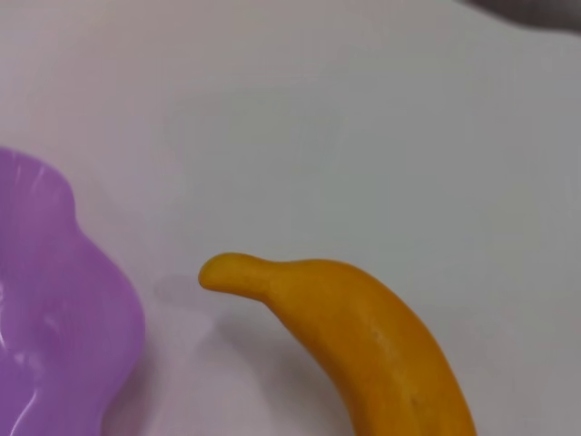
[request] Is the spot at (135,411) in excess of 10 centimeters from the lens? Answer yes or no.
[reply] Yes
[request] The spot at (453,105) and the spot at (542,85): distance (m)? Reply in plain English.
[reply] The straight-line distance between the spot at (453,105) and the spot at (542,85) is 0.071 meters.
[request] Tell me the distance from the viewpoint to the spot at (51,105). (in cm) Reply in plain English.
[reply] In this image, the depth of the spot at (51,105) is roughly 31.7 centimeters.
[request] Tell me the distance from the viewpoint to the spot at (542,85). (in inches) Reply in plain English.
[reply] In camera coordinates, the spot at (542,85) has a depth of 15.0 inches.
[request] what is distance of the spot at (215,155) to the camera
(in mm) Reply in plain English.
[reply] The z-distance from the camera to the spot at (215,155) is 312 millimeters.
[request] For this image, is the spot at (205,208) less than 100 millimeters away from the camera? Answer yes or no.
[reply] No
